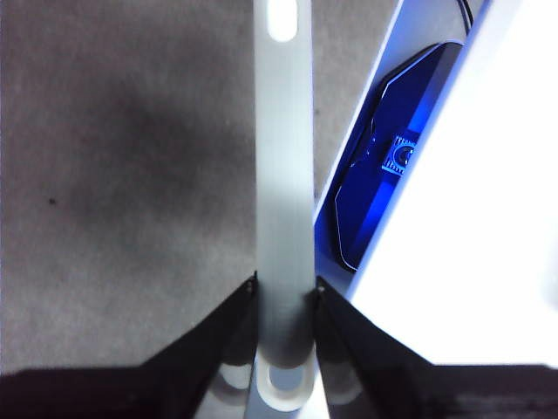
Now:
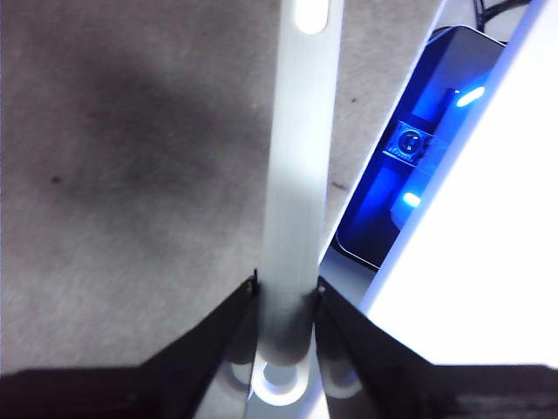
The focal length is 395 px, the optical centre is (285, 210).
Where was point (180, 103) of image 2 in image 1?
[162, 125]
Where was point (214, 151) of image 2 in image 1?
[194, 167]
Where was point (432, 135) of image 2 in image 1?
hidden
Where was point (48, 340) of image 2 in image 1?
[47, 354]
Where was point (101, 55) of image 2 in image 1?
[89, 87]
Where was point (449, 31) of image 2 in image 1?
[439, 49]
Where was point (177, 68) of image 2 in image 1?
[157, 94]
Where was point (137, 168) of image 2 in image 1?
[124, 186]
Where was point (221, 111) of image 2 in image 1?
[199, 130]
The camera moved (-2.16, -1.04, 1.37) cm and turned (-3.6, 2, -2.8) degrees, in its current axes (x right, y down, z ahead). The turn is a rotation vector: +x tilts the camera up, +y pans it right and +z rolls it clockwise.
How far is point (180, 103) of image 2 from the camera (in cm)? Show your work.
Same point in image 1: (162, 125)
Lens distortion: small
With the camera's turn undone = (162, 125) rotated by (3.6, -2, 2.8) degrees = (150, 91)
Parallax in x = 150 - 180 = -30 px
Pixels from centre = 150 - 285 = -135 px
Depth = (focal length * move right - pixels from centre * move ahead) / parallax = (395 * (-2.16) - (-135) * 1.37) / (-30) = (-853.2 - (-184.95)) / (-30) = -668.25 / (-30) = 22.3 cm
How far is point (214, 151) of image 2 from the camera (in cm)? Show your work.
Same point in image 1: (194, 167)
Lens distortion: small
With the camera's turn undone = (194, 167) rotated by (3.6, -2, 2.8) degrees = (181, 136)
Parallax in x = 181 - 214 = -33 px
Pixels from centre = 181 - 285 = -104 px
Depth = (focal length * move right - pixels from centre * move ahead) / parallax = (395 * (-2.16) - (-104) * 1.37) / (-33) = (-853.2 - (-142.48)) / (-33) = -710.72 / (-33) = 21.5 cm
